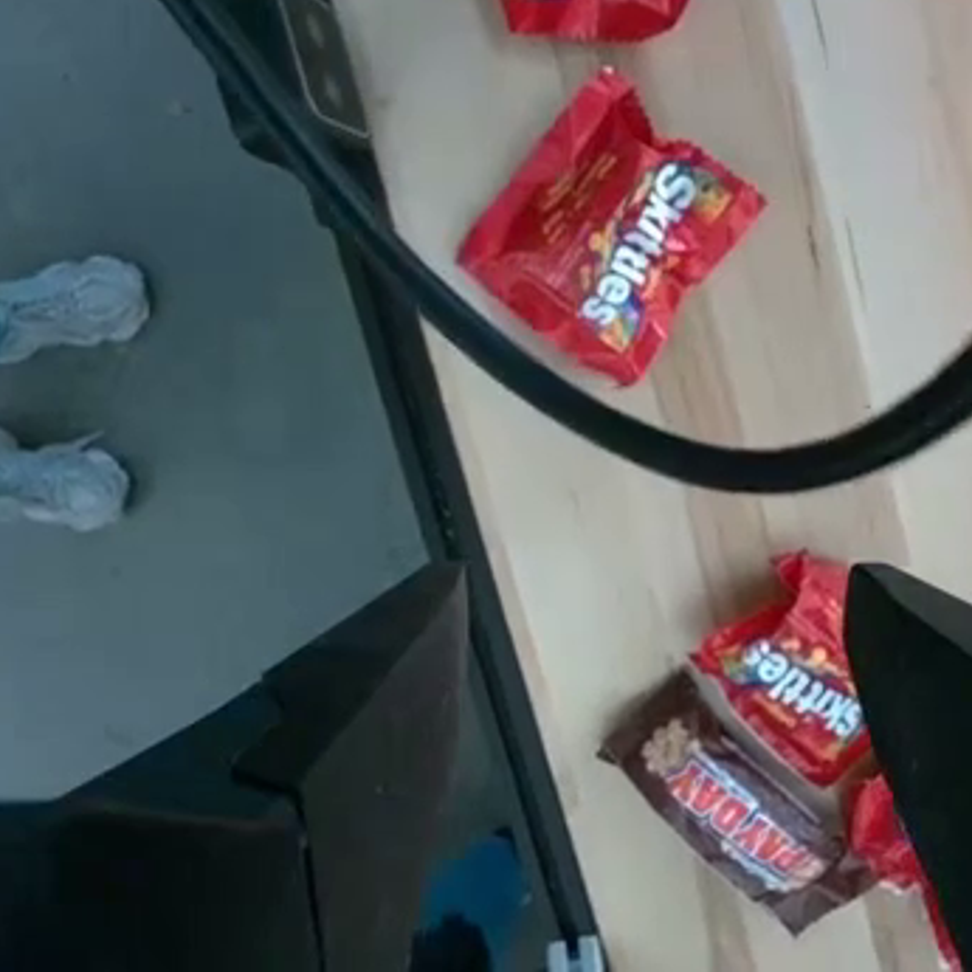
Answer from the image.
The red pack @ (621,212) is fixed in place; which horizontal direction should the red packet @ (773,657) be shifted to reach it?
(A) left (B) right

A

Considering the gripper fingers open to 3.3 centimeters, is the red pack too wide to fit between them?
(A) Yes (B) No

A

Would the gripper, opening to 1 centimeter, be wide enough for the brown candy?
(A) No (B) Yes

A

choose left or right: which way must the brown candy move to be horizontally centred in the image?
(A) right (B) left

B

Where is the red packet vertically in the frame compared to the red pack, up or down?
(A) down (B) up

A

